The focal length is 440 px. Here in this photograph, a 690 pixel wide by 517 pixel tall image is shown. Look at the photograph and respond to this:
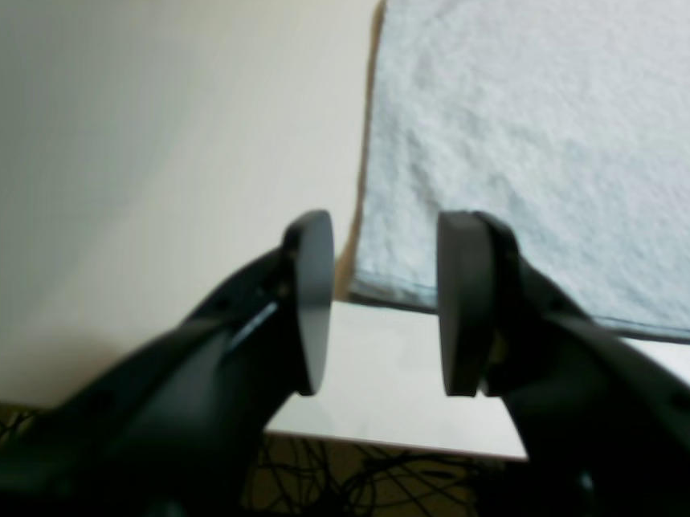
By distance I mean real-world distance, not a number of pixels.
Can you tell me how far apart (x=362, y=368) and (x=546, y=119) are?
0.648ft

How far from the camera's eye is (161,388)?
0.214ft

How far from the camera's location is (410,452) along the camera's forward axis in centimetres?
17.2

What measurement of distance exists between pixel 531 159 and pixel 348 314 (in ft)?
0.475

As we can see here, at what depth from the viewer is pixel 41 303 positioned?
0.658ft

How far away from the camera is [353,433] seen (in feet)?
0.565

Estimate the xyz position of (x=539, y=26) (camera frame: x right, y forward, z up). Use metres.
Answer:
(0.148, 0.317, 0.177)

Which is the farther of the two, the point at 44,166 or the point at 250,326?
the point at 44,166

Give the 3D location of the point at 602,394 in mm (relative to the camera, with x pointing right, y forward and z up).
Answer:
(39, 62, -21)

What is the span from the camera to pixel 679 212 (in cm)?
22.9

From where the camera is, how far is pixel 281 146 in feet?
0.812

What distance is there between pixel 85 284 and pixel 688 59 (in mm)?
427

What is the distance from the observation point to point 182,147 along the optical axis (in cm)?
24.5

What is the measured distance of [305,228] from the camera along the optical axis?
3.98 inches

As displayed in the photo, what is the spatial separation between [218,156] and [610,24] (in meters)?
0.318

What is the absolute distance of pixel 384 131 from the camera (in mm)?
251

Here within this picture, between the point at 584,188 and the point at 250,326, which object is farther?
the point at 584,188

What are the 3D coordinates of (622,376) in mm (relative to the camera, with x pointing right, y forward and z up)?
(41, 59, -17)

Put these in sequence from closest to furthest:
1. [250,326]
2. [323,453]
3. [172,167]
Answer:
[250,326] < [323,453] < [172,167]

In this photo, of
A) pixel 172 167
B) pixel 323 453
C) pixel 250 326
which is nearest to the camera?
pixel 250 326

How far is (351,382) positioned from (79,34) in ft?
0.887

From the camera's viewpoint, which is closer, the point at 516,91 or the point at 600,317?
the point at 600,317

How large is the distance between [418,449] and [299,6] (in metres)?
0.295
